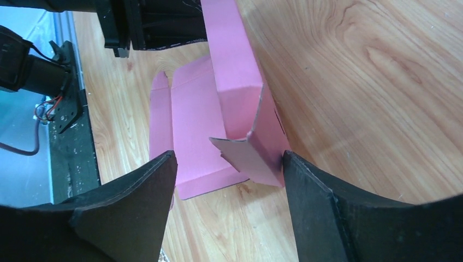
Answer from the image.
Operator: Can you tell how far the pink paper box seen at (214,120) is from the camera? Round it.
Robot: 23 cm
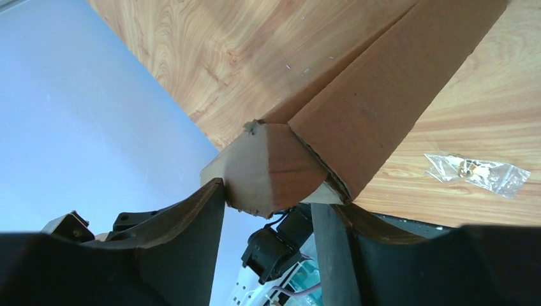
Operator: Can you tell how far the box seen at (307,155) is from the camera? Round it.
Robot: 10 cm
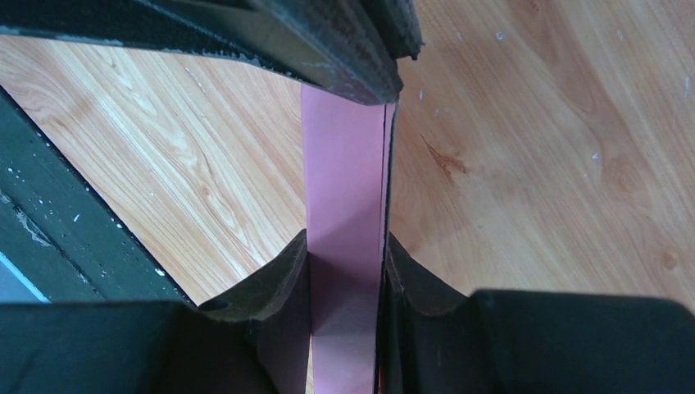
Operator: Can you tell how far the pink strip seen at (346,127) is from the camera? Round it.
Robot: 9 cm
